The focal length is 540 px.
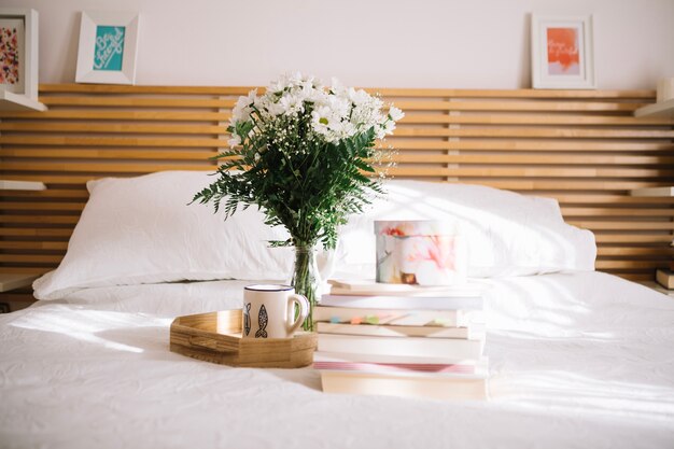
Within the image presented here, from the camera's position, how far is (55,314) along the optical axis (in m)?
1.41

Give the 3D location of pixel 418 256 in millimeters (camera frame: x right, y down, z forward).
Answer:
(132, 53, 883)

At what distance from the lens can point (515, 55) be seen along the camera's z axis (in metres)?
2.55

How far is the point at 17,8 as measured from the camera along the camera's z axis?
8.12 ft

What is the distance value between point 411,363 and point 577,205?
6.46 ft

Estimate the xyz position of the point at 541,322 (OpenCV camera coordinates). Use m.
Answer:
(0.54, 0.26, 1.43)

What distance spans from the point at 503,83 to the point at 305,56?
94 cm

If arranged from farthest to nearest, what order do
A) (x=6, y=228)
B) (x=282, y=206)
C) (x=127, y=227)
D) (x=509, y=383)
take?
1. (x=6, y=228)
2. (x=127, y=227)
3. (x=282, y=206)
4. (x=509, y=383)

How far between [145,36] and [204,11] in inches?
11.6

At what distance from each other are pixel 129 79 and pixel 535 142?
188cm

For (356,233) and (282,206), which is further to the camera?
(356,233)

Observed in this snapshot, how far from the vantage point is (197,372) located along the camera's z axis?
897 mm

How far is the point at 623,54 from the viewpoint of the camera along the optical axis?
2551mm

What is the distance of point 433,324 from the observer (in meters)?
0.83

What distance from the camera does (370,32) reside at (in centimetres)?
255

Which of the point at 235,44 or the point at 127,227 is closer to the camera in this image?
the point at 127,227

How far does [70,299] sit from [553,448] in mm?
1492

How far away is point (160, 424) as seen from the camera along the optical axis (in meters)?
0.67

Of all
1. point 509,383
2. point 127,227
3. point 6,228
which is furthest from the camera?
point 6,228

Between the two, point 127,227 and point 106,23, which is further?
point 106,23

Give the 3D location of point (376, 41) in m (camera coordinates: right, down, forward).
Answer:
(0.18, -0.86, 2.55)

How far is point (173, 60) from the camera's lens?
2537 mm

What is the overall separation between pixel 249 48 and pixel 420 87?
0.82m
